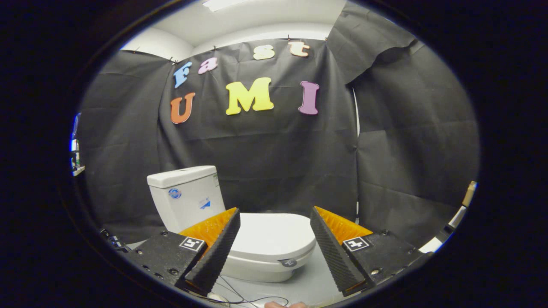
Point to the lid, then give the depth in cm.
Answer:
(295, 252), 32.9 cm

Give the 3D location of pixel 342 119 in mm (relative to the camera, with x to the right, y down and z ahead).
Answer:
(447, -293, 855)

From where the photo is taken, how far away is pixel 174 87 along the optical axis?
916 mm

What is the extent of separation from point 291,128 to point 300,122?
0.269ft

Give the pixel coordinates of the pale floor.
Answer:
(308,286)

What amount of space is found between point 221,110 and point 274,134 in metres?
0.48

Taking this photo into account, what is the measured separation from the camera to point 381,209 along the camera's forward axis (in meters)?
0.52

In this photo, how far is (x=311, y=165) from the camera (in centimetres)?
99.3

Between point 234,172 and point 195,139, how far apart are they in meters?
0.46

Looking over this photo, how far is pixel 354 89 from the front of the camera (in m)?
0.77

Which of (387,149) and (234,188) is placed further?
(234,188)

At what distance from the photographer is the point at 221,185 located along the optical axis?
106.4cm

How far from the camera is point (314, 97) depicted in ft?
2.98

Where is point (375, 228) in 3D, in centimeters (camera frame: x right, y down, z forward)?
(53.6, 46.2, 50.2)

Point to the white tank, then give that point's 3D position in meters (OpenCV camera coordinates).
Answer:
[187,194], at (-0.346, 0.171, 0.422)

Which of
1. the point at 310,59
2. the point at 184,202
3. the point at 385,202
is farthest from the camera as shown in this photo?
the point at 310,59

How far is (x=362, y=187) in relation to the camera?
734 mm

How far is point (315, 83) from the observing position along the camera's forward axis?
35.16 inches

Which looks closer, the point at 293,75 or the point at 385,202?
the point at 385,202

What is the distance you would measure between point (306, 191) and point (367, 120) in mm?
733
